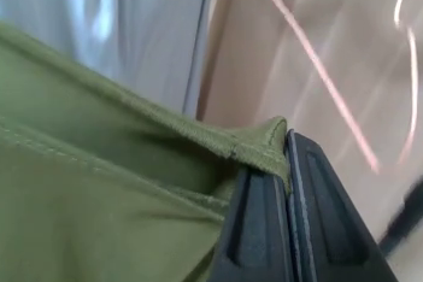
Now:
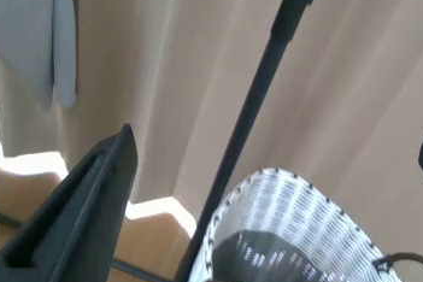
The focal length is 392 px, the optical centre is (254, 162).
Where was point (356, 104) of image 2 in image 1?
out of view
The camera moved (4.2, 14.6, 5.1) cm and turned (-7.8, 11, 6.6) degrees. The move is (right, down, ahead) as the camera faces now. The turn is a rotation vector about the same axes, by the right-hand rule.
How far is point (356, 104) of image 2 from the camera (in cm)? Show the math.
Match in image 1: out of view, so can't triangulate
Estimated depth ~ 74.3 cm
